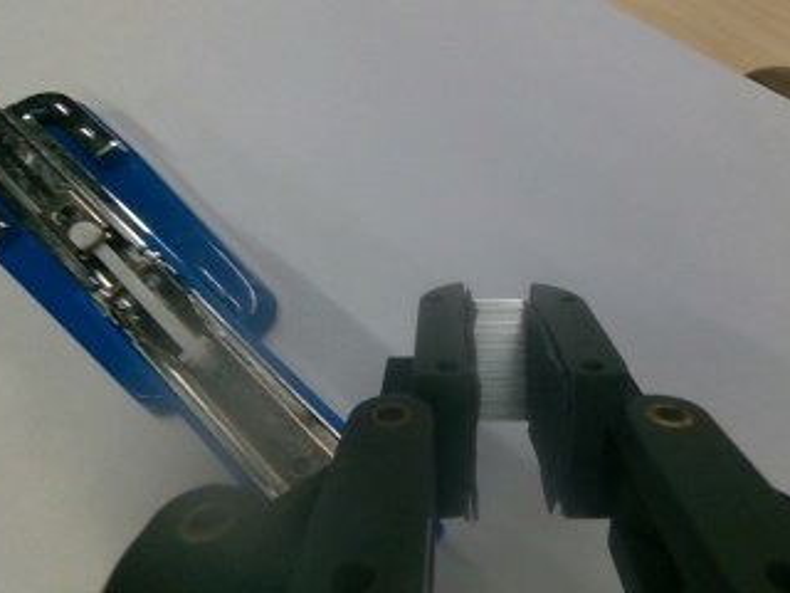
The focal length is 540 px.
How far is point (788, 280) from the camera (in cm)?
16.7
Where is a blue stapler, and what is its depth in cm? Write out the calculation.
Pixel: (58, 196)
Endpoints: (69, 331), (189, 210)
Span in pixels = √((189 - 69)² + (331 - 210)²) = 170 px
Physical span ≈ 5.2 cm
Depth = focal length × physical span / span in pixels = 540 × 5.2 / 170 = 16.5 cm
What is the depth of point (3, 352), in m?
0.17
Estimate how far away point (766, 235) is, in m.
0.17
